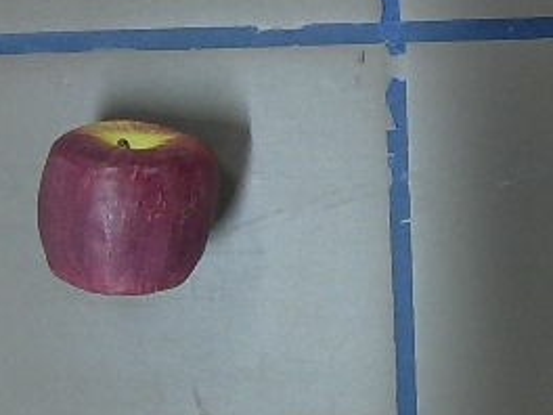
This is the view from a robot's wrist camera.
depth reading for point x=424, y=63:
449 millimeters
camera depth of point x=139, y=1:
465 millimeters
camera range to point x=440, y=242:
469 millimeters
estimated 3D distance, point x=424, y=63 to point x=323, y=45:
48 millimeters
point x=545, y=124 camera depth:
445 millimeters
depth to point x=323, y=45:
455 millimeters
